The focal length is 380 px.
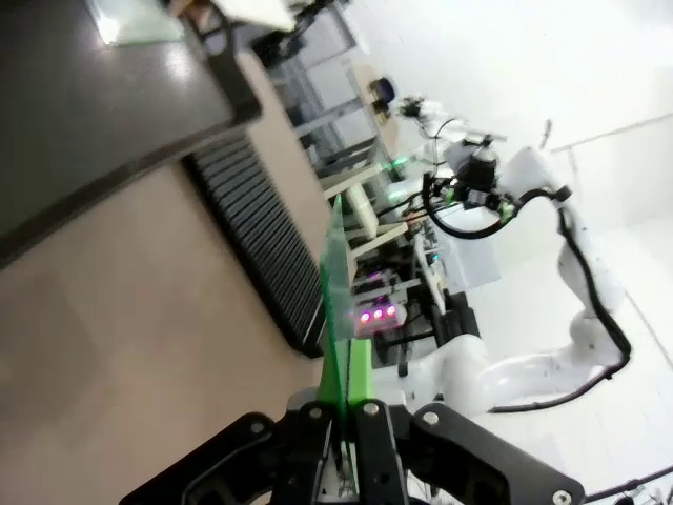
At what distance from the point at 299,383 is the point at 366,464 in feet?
1.674

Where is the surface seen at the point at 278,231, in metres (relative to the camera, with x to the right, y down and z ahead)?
(-0.095, -0.043, 0.618)

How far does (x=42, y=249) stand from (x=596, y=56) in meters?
4.610

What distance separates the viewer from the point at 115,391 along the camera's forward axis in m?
0.289

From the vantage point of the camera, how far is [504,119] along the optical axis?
142.88 inches

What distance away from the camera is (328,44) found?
10.592 feet

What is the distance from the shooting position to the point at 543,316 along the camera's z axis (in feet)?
11.394

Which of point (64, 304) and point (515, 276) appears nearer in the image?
point (64, 304)

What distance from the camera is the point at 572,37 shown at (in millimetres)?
2956

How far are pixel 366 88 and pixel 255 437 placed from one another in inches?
93.46

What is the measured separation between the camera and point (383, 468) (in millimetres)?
87

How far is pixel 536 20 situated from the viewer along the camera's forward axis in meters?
2.980

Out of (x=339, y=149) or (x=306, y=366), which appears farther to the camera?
(x=339, y=149)

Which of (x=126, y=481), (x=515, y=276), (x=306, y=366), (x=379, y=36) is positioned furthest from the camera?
(x=515, y=276)

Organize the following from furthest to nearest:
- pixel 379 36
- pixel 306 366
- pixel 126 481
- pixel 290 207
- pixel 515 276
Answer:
1. pixel 515 276
2. pixel 379 36
3. pixel 290 207
4. pixel 306 366
5. pixel 126 481

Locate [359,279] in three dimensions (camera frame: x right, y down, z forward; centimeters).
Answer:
(17.6, 16.2, 291.7)

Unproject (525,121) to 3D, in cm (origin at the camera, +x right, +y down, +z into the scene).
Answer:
(203.8, -147.2, 358.8)

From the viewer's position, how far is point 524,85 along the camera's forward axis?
3392mm

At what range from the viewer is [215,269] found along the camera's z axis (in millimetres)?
473

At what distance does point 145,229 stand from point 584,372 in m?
0.878

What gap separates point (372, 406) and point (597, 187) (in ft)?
15.844

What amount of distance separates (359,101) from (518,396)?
6.675 feet

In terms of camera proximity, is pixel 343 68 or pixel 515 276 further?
pixel 515 276
